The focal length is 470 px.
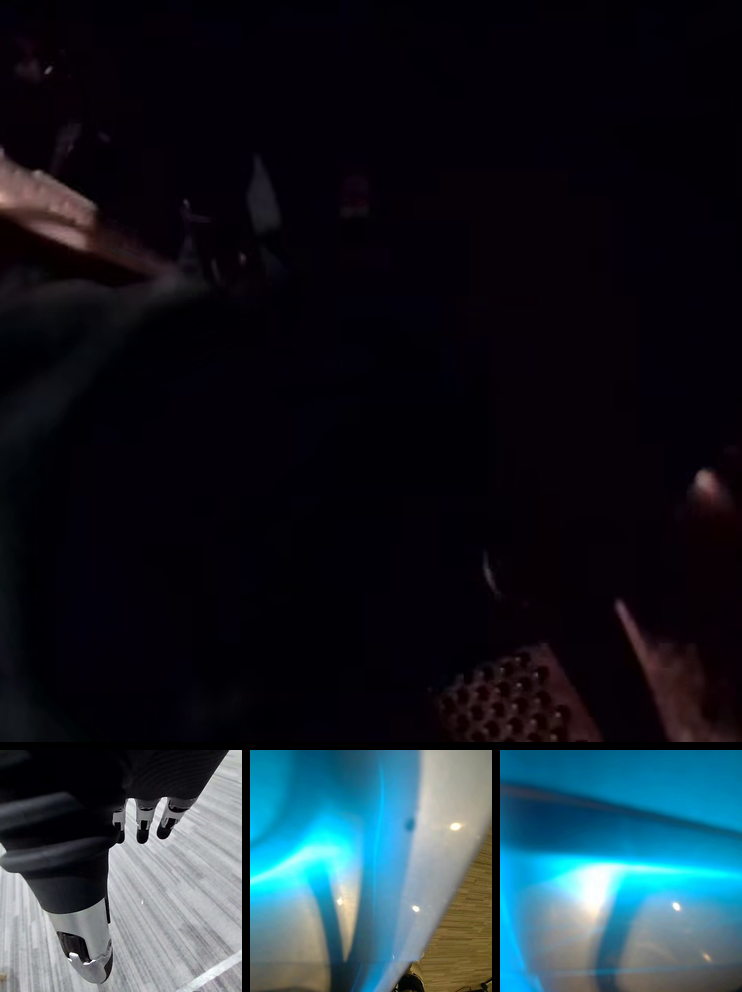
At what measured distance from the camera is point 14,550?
0.061 m

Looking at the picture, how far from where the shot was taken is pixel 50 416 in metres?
0.066

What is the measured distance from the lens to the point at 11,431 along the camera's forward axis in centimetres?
6.5

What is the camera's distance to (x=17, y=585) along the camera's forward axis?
6.1 centimetres

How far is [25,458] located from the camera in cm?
6.4
